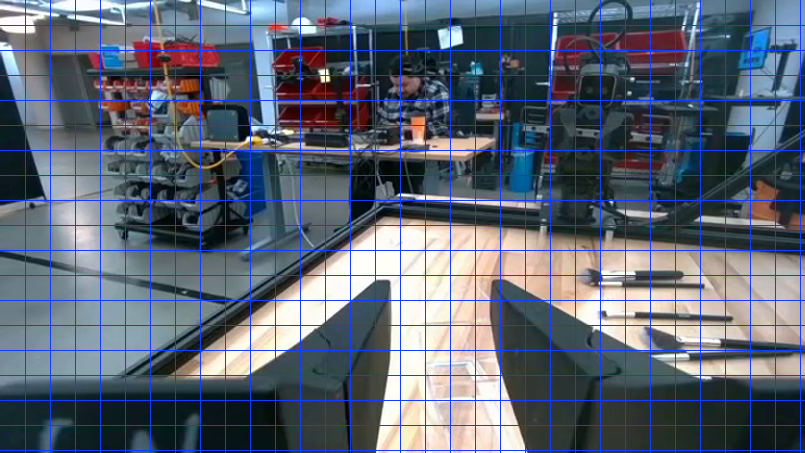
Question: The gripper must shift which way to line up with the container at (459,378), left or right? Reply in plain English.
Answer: Right, judging by the image.

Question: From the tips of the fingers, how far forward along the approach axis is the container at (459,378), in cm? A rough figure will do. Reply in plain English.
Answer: Around 20 cm to go.

